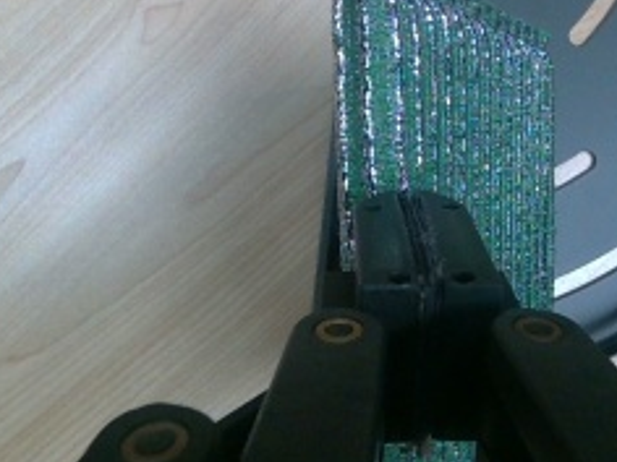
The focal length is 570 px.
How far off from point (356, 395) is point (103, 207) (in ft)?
0.591

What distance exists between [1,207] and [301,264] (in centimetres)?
11.4

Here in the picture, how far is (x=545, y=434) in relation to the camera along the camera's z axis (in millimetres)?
58

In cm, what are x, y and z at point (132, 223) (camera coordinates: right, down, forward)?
(-6.6, -0.3, 22.0)

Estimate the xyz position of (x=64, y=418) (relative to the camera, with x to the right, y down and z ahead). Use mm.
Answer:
(-93, 72, 225)

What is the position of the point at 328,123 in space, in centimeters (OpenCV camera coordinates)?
(0.8, -4.1, 21.7)

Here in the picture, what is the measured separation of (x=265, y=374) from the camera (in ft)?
0.730

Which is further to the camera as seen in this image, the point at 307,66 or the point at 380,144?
the point at 307,66

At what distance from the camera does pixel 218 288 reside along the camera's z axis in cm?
22.1

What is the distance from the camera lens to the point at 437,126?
138 millimetres

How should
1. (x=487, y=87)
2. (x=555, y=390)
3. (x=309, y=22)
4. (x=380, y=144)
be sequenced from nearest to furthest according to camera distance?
(x=555, y=390), (x=380, y=144), (x=487, y=87), (x=309, y=22)

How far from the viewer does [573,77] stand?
21.3cm

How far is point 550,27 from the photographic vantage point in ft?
0.697

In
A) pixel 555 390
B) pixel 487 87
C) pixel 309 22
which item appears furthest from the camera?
pixel 309 22

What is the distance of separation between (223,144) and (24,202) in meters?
0.077

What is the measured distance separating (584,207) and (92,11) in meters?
0.202

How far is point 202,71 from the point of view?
217 millimetres

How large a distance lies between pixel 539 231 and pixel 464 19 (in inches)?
2.81

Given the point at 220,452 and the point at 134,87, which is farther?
the point at 134,87

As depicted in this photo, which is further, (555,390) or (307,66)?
(307,66)

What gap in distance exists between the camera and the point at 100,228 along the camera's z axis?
221mm

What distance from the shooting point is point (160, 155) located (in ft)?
0.718

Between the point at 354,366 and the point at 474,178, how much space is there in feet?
0.333
